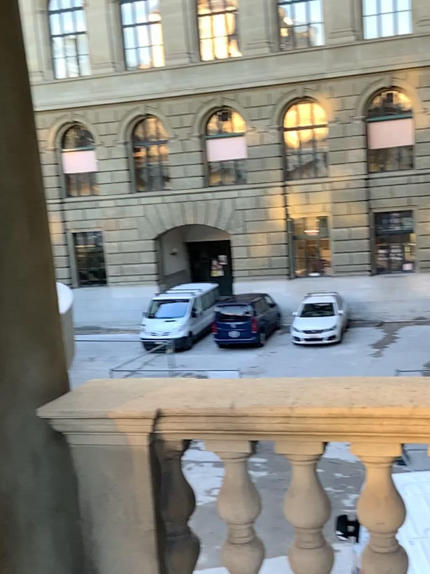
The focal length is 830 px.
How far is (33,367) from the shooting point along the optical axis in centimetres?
268

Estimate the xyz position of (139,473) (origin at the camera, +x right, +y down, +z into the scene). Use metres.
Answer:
(-0.23, 0.57, 2.54)

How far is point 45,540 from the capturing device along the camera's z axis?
2.75 metres

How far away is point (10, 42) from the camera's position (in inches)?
103

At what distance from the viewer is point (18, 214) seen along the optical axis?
263cm

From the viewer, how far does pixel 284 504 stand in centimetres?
252

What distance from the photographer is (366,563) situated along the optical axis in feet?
8.14

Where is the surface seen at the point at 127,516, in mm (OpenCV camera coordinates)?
(-274, 720, 2579)

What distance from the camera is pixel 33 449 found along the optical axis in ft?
8.84

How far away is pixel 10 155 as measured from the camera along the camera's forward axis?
260 centimetres

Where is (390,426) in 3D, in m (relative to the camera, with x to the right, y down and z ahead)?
(0.49, 0.39, 2.30)

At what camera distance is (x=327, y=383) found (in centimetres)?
241
